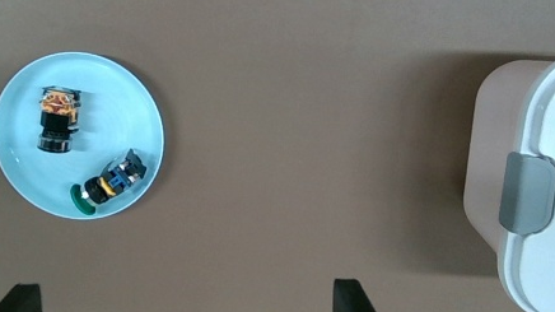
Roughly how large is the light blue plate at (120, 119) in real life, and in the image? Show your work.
Actual size ≈ 18.5 cm
Opposite edges: (16, 74), (139, 197)
Size in pixels = √((139 − 16)² + (197 − 74)²) = 174 px
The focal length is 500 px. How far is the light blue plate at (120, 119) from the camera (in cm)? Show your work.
Depth = focal length × actual size / size in pixels = 500 × 18.5 / 174 = 53.2 cm
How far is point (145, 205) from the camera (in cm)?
56.0
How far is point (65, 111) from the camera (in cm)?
51.3
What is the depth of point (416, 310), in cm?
57.4
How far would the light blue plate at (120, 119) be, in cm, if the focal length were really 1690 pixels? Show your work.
Depth = focal length × actual size / size in pixels = 1690 × 18.5 / 174 = 179.7 cm
